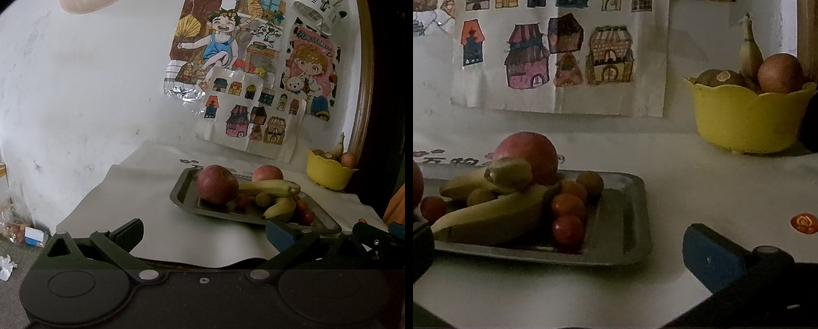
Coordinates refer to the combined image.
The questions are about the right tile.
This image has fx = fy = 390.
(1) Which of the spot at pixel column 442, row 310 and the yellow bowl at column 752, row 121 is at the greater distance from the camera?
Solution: yellow bowl at column 752, row 121
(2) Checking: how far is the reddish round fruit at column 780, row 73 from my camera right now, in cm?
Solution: 46.5
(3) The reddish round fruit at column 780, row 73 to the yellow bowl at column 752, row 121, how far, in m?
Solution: 0.075
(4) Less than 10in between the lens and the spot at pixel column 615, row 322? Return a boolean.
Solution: true
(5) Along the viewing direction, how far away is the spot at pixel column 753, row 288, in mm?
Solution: 77
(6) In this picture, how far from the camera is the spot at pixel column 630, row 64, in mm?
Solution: 645
